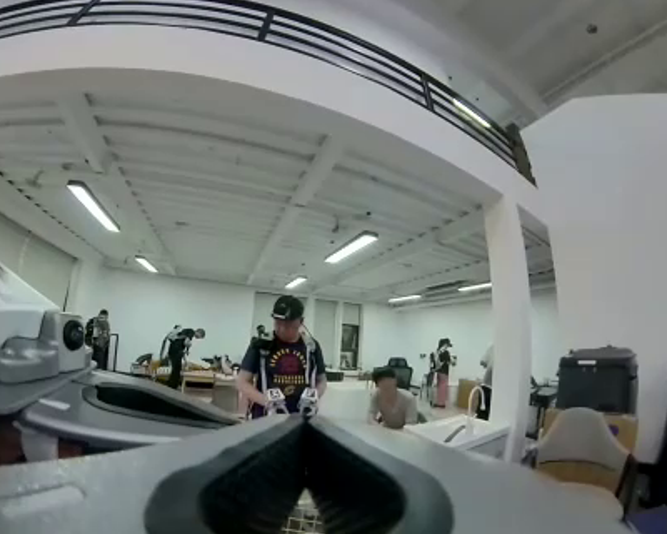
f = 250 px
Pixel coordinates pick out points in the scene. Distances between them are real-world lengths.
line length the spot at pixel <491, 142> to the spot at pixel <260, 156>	2.48 metres
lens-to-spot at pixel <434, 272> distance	4.99 metres
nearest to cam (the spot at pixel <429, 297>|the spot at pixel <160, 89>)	The spot at pixel <160, 89>
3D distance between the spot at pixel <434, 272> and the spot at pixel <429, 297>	0.89 metres
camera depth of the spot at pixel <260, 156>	1.97 metres
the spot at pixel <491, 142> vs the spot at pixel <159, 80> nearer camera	The spot at pixel <159, 80>
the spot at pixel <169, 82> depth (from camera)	1.02 metres
